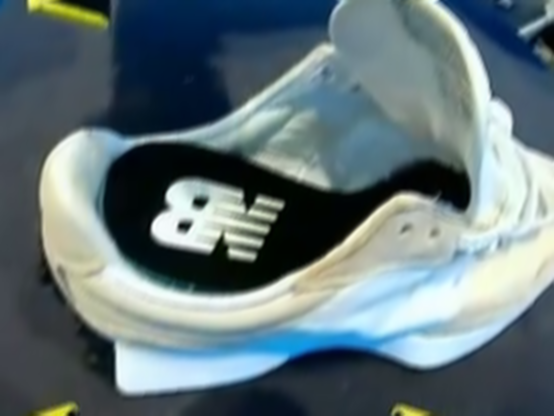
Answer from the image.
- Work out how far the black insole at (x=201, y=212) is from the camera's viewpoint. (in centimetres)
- 16.1 centimetres
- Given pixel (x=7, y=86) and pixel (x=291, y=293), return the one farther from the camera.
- Pixel (x=7, y=86)
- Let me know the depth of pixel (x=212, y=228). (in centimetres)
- 16.0 centimetres
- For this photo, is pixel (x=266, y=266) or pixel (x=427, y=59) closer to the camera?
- Pixel (x=427, y=59)
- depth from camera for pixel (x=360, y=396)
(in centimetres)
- 19.6 centimetres
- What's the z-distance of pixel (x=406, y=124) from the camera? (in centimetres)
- 17.0 centimetres
